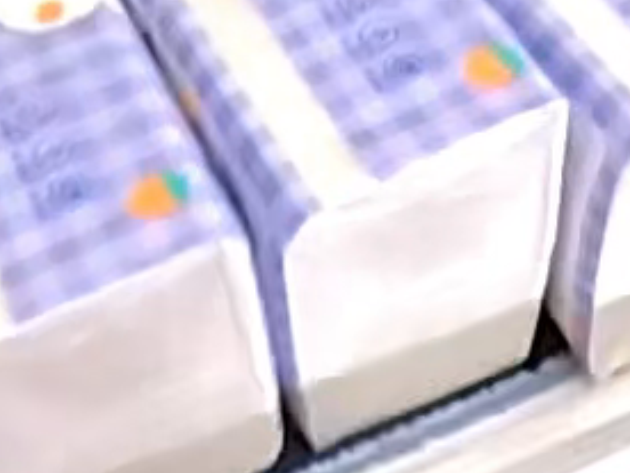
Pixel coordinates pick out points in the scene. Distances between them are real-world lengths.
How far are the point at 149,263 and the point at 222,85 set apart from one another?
5.0cm

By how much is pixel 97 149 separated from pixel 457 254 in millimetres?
77

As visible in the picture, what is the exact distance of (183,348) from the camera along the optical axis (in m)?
0.264

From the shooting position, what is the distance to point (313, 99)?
10.64 inches

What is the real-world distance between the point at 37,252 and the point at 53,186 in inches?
0.57

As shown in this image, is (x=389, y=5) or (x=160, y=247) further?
(x=389, y=5)

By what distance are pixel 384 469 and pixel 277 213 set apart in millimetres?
90

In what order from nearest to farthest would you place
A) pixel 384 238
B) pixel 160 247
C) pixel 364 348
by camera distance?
pixel 160 247
pixel 384 238
pixel 364 348

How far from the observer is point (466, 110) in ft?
0.861

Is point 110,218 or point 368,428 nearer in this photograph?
point 110,218

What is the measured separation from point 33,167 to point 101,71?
0.079 ft

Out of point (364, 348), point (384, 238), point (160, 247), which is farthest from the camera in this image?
point (364, 348)

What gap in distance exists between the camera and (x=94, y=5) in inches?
11.12

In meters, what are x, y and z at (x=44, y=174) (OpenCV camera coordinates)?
(-0.050, -0.011, 0.258)

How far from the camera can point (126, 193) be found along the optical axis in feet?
0.832

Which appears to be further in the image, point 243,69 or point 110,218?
point 243,69

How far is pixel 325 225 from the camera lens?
260mm

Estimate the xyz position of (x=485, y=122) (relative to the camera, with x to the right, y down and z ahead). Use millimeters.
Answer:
(31, -21, 259)

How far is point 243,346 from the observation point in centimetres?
27.3

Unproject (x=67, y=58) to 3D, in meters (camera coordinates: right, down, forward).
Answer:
(-0.049, -0.035, 0.273)

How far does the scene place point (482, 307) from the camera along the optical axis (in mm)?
306

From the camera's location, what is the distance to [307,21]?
0.923 feet

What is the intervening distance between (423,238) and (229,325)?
0.141 feet
